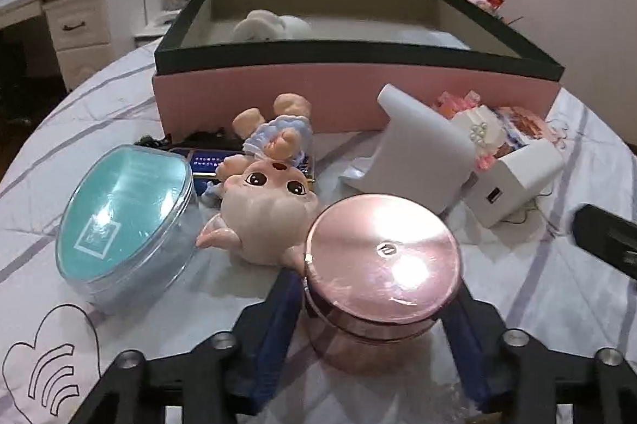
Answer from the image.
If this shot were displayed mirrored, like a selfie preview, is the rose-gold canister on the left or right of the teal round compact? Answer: left
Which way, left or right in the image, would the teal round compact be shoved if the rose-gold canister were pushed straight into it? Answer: left
